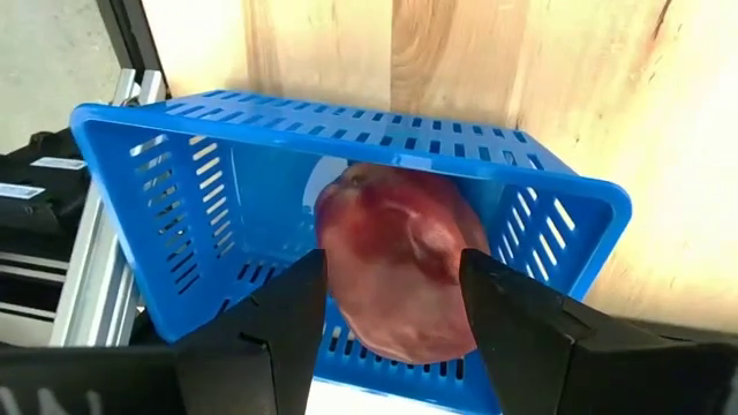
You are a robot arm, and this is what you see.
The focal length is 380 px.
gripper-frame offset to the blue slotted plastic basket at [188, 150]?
0.085 m left, 0.023 m up, 0.061 m forward
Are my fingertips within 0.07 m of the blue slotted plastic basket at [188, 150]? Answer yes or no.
no
